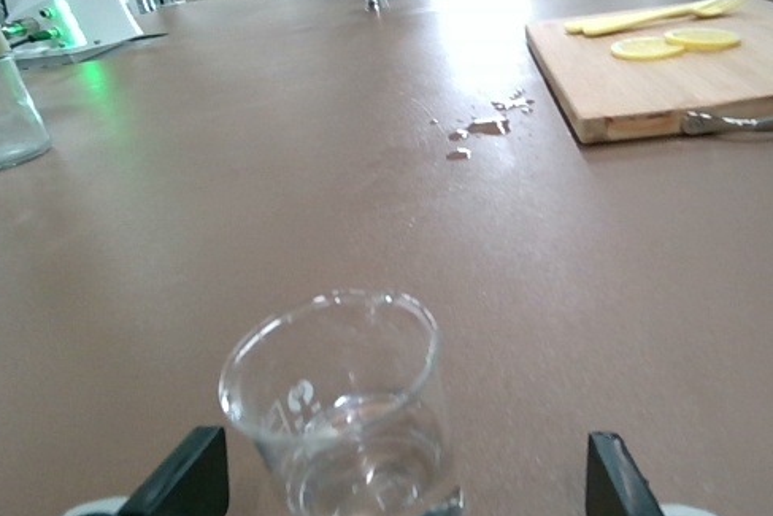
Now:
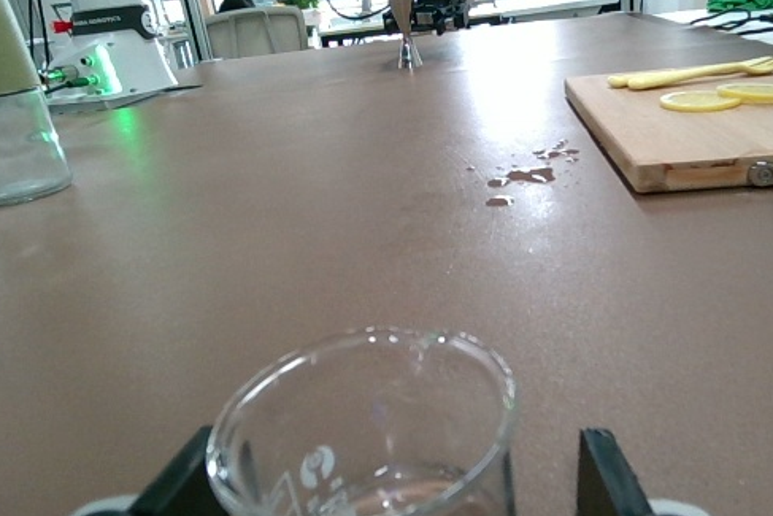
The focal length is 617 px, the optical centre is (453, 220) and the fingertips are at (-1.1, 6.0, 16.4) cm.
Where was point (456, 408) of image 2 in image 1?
[401, 347]
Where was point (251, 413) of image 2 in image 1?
[247, 362]
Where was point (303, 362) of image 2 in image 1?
[281, 323]
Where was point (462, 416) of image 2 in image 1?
[405, 353]
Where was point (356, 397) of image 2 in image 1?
[325, 344]
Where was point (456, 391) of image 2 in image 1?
[400, 335]
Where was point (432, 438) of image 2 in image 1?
[384, 370]
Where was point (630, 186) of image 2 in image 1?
[577, 137]
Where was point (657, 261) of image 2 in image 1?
[593, 209]
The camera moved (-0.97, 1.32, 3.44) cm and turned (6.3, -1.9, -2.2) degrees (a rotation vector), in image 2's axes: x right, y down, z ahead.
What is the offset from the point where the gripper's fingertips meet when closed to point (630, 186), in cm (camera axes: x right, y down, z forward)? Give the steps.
In image 1: (577, 137)
Lens distortion: small
Corrected for the turn = (577, 137) rotated by (-6.3, 1.9, 2.2) degrees = (599, 210)
Parallax in x = 599 - 630 = -31 px
Pixels from centre = 599 - 453 = 146 px
Depth = (focal length * move right - pixels from centre * move ahead) / parallax = (617 * (-0.97) - 146 * 3.44) / (-31) = (-598.49 - 502.24) / (-31) = -1100.73 / (-31) = 35.5 cm
Right of the camera = (x - centre x) * depth / focal length = (630 - 453) * 35.5 / 617 = 10.2 cm
Down from the camera = (y - centre y) * depth / focal length = (186 - 220) * 35.5 / 617 = -2.0 cm
Offset = (right, down, depth) - fingertips = (10.2, -2.0, 35.5) - (-1.1, 6.0, 16.4) = (11.3, -8.0, 19.1) cm
Is that point where the fingertips would close? no
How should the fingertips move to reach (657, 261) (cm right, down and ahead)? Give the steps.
In image 1: (593, 209)
Lens distortion: small
Corrected for the turn = (593, 209) rotated by (-6.3, 1.9, 2.2) degrees = (614, 283)
Parallax in x = 614 - 657 = -43 px
Pixels from centre = 614 - 453 = 161 px
Depth = (focal length * move right - pixels from centre * move ahead) / parallax = (617 * (-0.97) - 161 * 3.44) / (-43) = (-598.49 - 553.84) / (-43) = -1152.33 / (-43) = 26.8 cm
Right of the camera = (x - centre x) * depth / focal length = (657 - 453) * 26.8 / 617 = 8.9 cm
Down from the camera = (y - centre y) * depth / focal length = (261 - 220) * 26.8 / 617 = 1.8 cm
Offset = (right, down, depth) - fingertips = (8.9, 1.8, 26.8) - (-1.1, 6.0, 16.4) = (10.0, -4.2, 10.4) cm
Is that point where the fingertips would close? no
